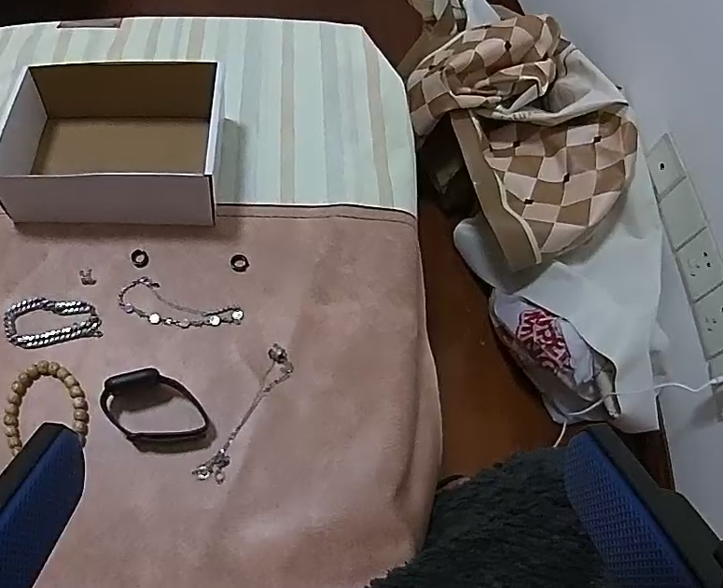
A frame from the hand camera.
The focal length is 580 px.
the checked cloth at x=525, y=116 depth from viewpoint (cm) ... 83
the surface at x=682, y=24/the surface at x=377, y=428 farther from lens ... surface at x=682, y=24
dist the surface at x=147, y=565 to the checked cloth at x=525, y=116 (cm) ... 78
the surface at x=308, y=107 compared to the surface at x=516, y=338, nearer ... surface at x=308, y=107
distance from the surface at x=177, y=372 to the surface at x=308, y=107 (cm) ... 27
the surface at x=147, y=565 range from camera (cm) ... 33
depth reading for the surface at x=163, y=223 (cm) ... 43
the surface at x=177, y=372 camera depth (cm) ... 39
